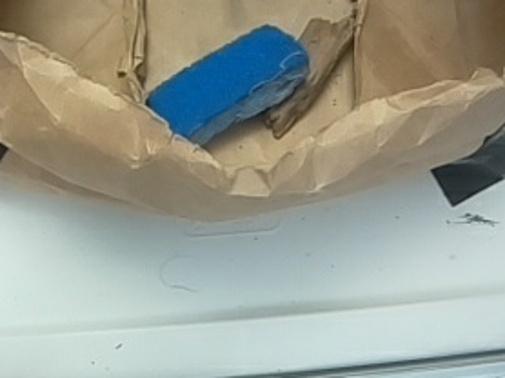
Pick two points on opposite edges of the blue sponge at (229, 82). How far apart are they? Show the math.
Real size: about 3.2 cm
Edge pixels: (212, 52), (249, 117)
Size in pixels = sqrt((249 - 212)^2 + (117 - 52)^2) = 75 px
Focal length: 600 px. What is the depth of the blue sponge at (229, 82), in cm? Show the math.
Depth = focal length * real size / size in pixels = 600 * 3.2 / 75 = 25.6 cm
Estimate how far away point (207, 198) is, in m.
0.169
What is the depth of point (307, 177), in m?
0.164
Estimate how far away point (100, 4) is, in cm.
28.9
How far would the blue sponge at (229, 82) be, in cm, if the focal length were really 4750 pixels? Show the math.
Depth = focal length * real size / size in pixels = 4750 * 3.2 / 75 = 202.7 cm
